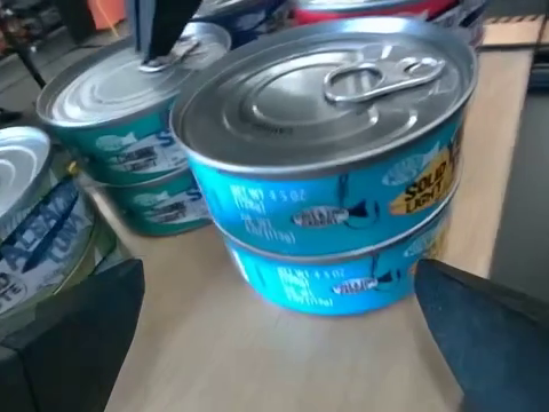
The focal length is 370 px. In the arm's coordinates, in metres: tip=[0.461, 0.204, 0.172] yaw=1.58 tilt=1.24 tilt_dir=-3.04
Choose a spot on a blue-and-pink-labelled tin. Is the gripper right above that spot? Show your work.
Blue-and-pink-labelled tin: pixel (348, 284)
Where the gripper would land: (282, 274)
Gap right in the image ≈ 0.018 m
Gap up in the image ≈ -0.004 m
Image right, in the arm's axes = (cos(yaw), sin(yaw)) = (cos(1.58), sin(1.58)) = (-0.009, 1.000)
Image up, in the arm's axes = (-sin(yaw), cos(yaw)) = (-1.000, -0.009)
Move = gap right · image right + gap up · image up = 0.018 · (-0.009, 1.000) + (-0.004) · (-1.000, -0.009) = (0.004, 0.018) m
New position = tip + move = (0.461, 0.204) + (0.004, 0.018) = (0.465, 0.222) m
Distance to move = √(0.004² + 0.018²) = 0.018 m
Lined up (within 0.02 m)? 0.018 < 0.02, so yes
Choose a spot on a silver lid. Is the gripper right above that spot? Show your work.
Silver lid: pixel (329, 92)
Where the gripper would land: (282, 274)
Gap right in the image ≈ 0.023 m
Gap up in the image ≈ 0.025 m
Image right, in the arm's axes = (cos(yaw), sin(yaw)) = (cos(1.58), sin(1.58)) = (-0.009, 1.000)
Image up, in the arm's axes = (-sin(yaw), cos(yaw)) = (-1.000, -0.009)
Move = gap right · image right + gap up · image up = 0.023 · (-0.009, 1.000) + 0.025 · (-1.000, -0.009) = (-0.025, 0.023) m
New position = tip + move = (0.461, 0.204) + (-0.025, 0.023) = (0.436, 0.227) m
Distance to move = √((-0.025)² + 0.023²) = 0.034 m
Lined up (within 0.02 m)? 0.034 ≥ 0.02, so no
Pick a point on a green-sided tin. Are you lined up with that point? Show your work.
Green-sided tin: pixel (161, 206)
Where the gripper would land: (282, 274)
Gap right in the image ≈ -0.049 m
Gap up in the image ≈ 0.049 m
Image right, in the arm's axes = (cos(yaw), sin(yaw)) = (cos(1.58), sin(1.58)) = (-0.009, 1.000)
Image up, in the arm's axes = (-sin(yaw), cos(yaw)) = (-1.000, -0.009)
Move = gap right · image right + gap up · image up = -0.049 · (-0.009, 1.000) + 0.049 · (-1.000, -0.009) = (-0.049, -0.049) m
New position = tip + move = (0.461, 0.204) + (-0.049, -0.049) = (0.412, 0.155) m
Distance to move = √((-0.049)² + (-0.049)²) = 0.069 m
Lined up (within 0.02 m)? 0.069 ≥ 0.02, so no
